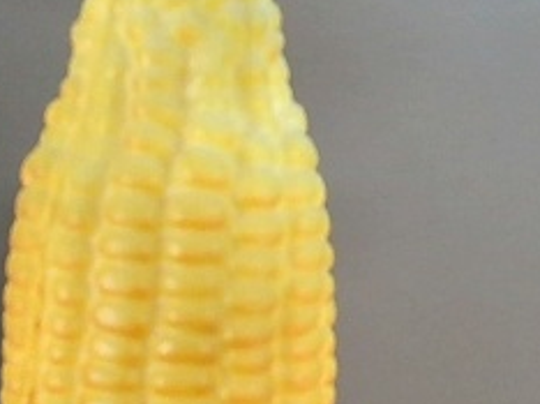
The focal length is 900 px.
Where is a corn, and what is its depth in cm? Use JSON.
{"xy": [169, 301], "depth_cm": 10.1}
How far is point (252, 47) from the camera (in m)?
0.11
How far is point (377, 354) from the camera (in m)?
0.37
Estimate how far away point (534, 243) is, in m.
0.34
